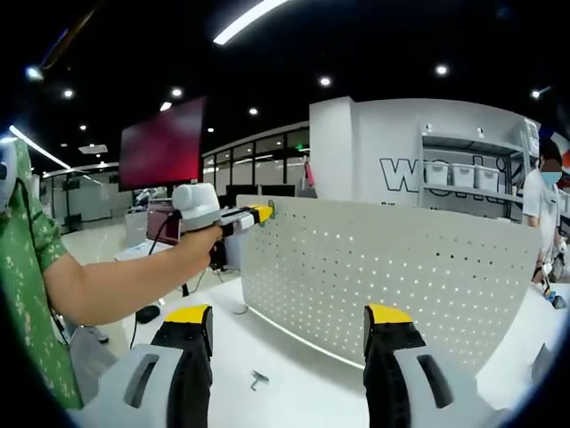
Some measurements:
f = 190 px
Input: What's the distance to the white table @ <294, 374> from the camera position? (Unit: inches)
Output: 12.4in
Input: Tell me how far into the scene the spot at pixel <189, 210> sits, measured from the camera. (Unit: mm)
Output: 266mm
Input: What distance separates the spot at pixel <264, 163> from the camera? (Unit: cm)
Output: 446.3cm
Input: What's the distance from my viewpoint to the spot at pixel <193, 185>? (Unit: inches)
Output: 10.4in
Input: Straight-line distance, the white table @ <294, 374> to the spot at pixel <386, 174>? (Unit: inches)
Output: 104.7in
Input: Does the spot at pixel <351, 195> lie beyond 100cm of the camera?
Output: Yes
